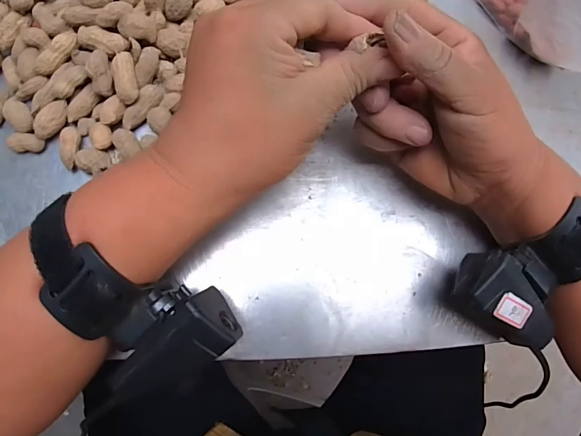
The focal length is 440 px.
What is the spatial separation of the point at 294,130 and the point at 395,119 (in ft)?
0.198

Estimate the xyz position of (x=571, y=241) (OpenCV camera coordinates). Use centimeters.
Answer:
(14.6, 0.9, 19.2)

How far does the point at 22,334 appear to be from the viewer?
0.512 feet

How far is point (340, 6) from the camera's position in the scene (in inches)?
6.94

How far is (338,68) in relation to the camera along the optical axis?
0.177 meters

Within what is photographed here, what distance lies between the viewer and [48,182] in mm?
240

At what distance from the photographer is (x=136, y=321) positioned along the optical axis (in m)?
0.188

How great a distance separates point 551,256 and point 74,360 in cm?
24.7

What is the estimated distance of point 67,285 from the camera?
0.527 ft

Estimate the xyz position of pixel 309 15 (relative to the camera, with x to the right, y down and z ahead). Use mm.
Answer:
(8, -82, 163)

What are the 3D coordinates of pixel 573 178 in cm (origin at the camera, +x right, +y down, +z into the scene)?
(15.3, -2.4, 19.9)

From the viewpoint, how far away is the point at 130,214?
16.9 centimetres

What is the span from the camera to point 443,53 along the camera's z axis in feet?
0.548

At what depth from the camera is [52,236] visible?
16.6 centimetres

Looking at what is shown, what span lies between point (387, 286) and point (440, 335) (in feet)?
0.155
